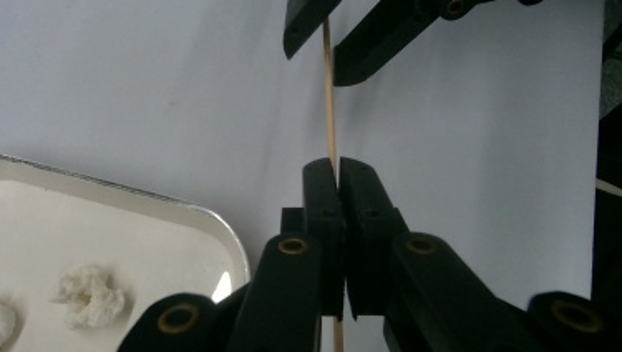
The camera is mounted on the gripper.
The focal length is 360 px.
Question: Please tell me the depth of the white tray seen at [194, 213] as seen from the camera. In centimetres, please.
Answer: 14.0 centimetres

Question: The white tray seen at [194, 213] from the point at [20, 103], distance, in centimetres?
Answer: 11.6 centimetres

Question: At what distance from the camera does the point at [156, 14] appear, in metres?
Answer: 0.183 metres

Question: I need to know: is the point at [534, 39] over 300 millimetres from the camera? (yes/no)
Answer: no

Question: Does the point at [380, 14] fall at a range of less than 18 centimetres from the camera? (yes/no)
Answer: yes

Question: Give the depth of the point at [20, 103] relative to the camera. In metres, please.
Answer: 0.172 metres

